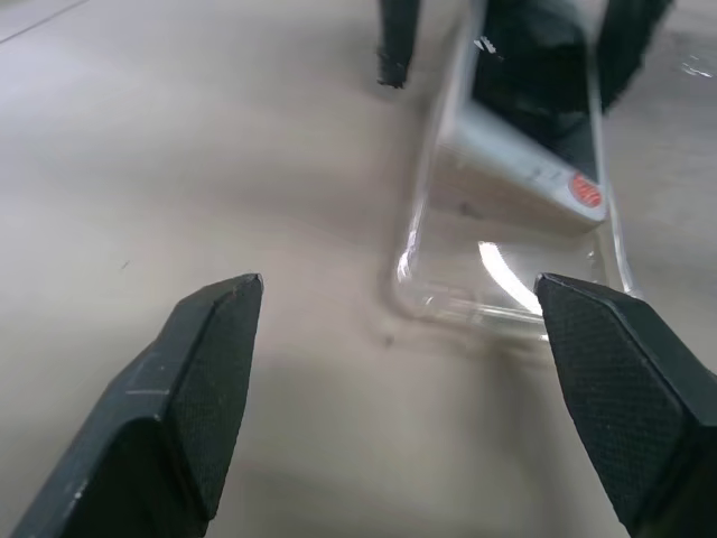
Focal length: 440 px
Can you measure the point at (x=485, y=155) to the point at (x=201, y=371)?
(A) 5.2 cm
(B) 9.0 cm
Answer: B
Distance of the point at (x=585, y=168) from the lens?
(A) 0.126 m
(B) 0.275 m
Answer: A
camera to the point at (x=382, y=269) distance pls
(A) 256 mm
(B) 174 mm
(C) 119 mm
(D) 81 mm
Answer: C
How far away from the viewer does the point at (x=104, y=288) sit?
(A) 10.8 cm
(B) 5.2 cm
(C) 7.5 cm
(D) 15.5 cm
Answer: A
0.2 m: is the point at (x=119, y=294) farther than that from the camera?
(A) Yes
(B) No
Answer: B
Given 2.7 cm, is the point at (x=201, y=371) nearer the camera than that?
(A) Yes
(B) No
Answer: B
